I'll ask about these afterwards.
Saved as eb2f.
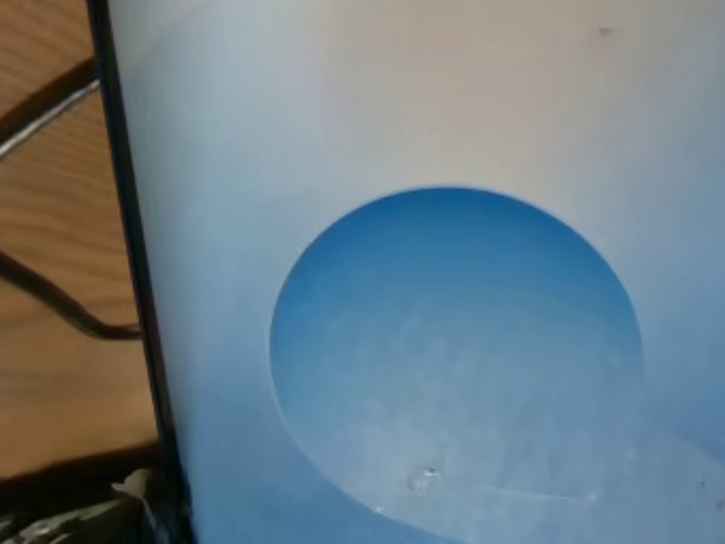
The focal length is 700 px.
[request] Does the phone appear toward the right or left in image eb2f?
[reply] Right
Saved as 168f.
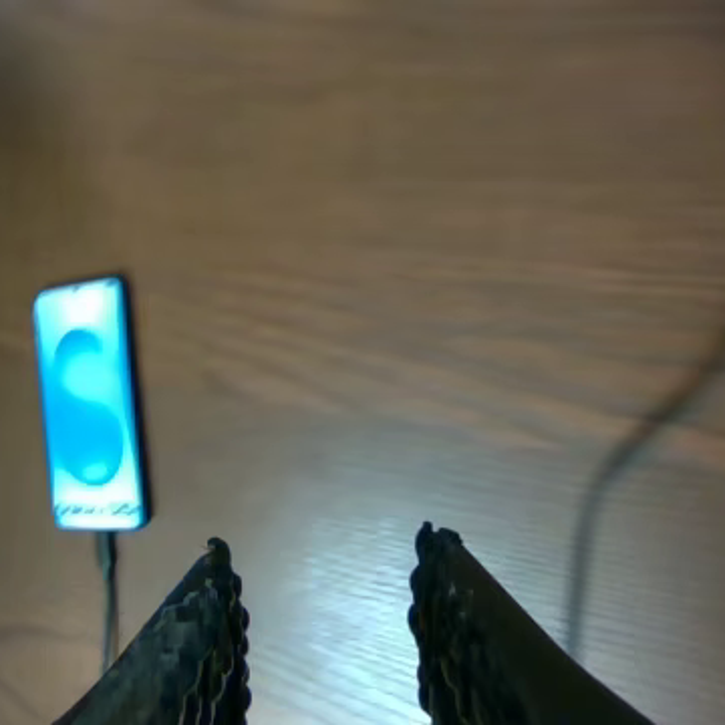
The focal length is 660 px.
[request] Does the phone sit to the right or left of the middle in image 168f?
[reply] Left
